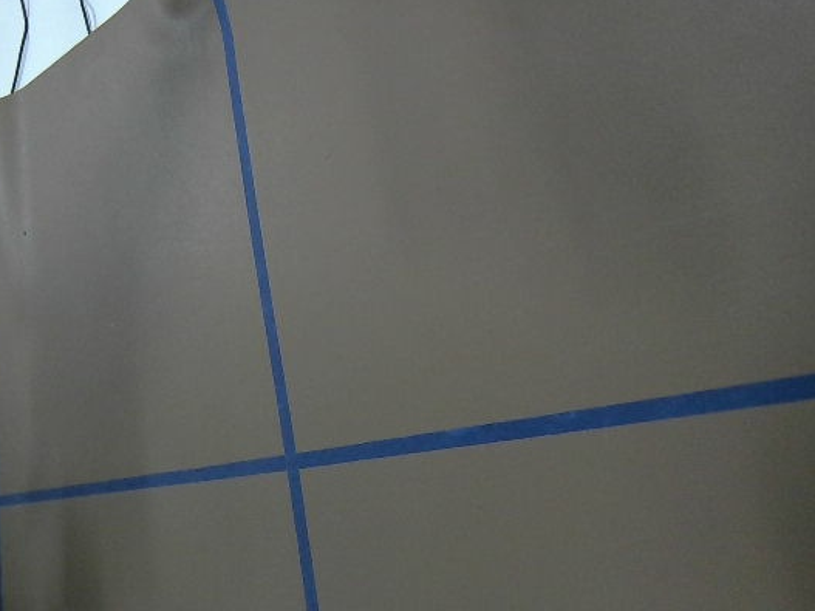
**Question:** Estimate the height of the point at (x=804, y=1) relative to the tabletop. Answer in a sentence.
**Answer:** Its height is 0.0 centimetres.

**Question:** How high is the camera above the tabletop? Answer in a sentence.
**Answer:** The camera is at 35.4 centimetres.

